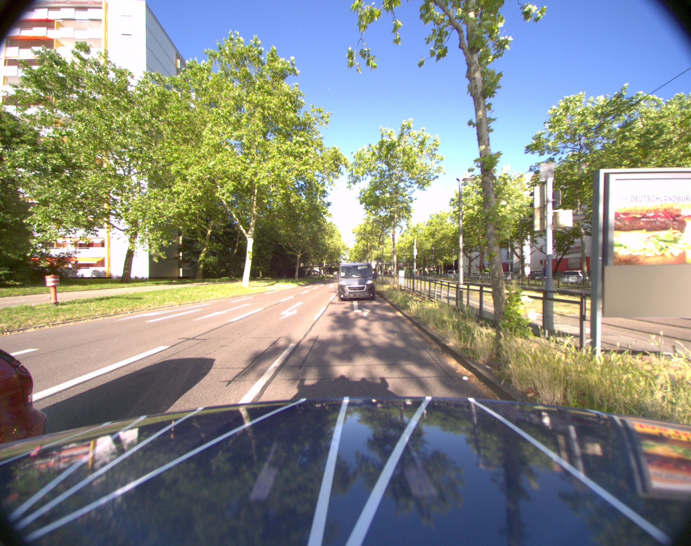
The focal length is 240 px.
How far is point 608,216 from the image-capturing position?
10.5 ft

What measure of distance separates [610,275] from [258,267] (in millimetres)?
46669

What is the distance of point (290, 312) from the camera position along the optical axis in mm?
11104

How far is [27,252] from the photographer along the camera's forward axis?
14041 millimetres

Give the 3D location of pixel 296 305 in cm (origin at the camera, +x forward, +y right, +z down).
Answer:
(1307, -274, 162)

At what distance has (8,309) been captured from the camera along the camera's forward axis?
9535 millimetres

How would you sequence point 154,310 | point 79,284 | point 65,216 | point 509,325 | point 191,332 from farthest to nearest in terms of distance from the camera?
point 79,284 > point 65,216 > point 154,310 > point 191,332 > point 509,325

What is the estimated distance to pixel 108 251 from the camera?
112 feet

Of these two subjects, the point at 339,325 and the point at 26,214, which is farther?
the point at 26,214

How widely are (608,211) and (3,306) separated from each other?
63.5 ft

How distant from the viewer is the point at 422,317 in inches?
291

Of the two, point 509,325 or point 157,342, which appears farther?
point 157,342

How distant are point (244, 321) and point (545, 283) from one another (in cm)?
927

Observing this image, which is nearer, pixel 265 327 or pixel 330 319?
pixel 265 327

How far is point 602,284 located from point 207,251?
35825 millimetres

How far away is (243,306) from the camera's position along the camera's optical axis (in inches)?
519

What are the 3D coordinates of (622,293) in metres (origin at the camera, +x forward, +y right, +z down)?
(3.16, 3.59, 0.23)

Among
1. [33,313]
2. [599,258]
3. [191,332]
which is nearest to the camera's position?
[599,258]

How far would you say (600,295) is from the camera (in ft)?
10.6

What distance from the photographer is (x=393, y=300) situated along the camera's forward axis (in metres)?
11.7

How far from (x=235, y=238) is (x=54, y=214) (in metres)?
27.0

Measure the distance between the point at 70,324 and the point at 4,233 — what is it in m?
11.0

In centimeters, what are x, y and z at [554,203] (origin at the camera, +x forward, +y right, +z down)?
(549, 470, -163)
